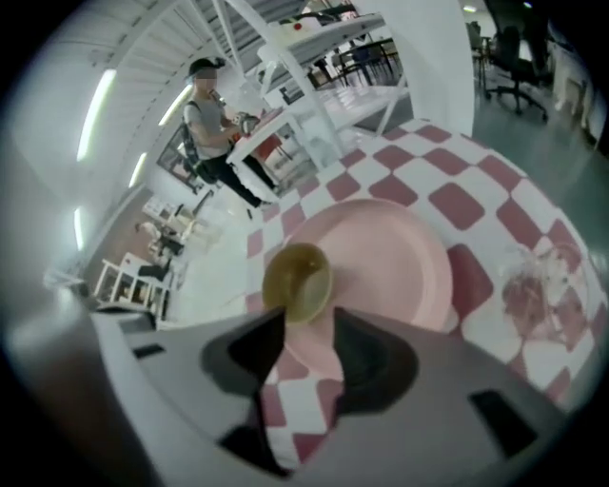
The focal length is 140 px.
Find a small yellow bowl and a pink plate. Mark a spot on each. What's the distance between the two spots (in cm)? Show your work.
Small yellow bowl: pixel (297, 282), depth ≈ 23.5 cm
Pink plate: pixel (390, 264), depth ≈ 17.7 cm
Gap in the image plane ≈ 13.6 cm
Depth gap = 23.5 - 17.7 = 5.8 cm
Distance = sqrt(gap in the image plane^2 + depth gap^2) = sqrt(13.6^2 + 5.8^2) = 14.8 cm
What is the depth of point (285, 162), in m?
2.130
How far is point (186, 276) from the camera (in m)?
2.560
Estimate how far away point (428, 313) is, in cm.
11.8
